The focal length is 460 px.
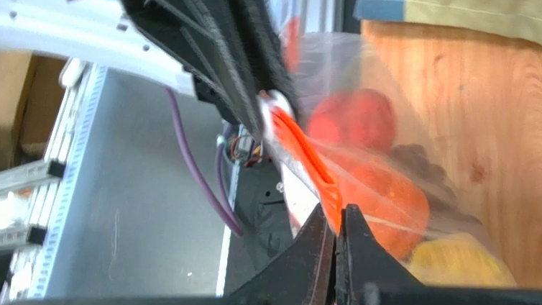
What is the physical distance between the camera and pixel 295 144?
15.3cm

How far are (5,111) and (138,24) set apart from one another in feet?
3.591

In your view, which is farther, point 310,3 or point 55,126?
point 55,126

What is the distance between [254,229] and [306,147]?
0.364 meters

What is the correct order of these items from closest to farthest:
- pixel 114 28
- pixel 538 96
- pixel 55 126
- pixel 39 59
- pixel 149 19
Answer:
pixel 149 19 < pixel 538 96 < pixel 114 28 < pixel 55 126 < pixel 39 59

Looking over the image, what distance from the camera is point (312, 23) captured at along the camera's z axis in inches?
22.78

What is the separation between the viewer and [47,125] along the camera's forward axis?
1.216m

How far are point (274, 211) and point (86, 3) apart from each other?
0.260 meters

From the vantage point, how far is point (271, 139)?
0.168 meters

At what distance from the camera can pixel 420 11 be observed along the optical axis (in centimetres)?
43.3

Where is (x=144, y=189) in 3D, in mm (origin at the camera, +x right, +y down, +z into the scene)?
(-169, 51, 662)

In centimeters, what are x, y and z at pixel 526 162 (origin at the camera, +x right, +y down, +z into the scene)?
(20.8, 0.8, 35.2)

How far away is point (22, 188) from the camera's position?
86.1 cm

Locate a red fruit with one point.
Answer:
(354, 117)

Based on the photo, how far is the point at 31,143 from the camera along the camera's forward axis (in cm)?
119.0

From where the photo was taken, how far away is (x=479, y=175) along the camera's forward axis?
1.223 ft

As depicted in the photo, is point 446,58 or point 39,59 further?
point 39,59
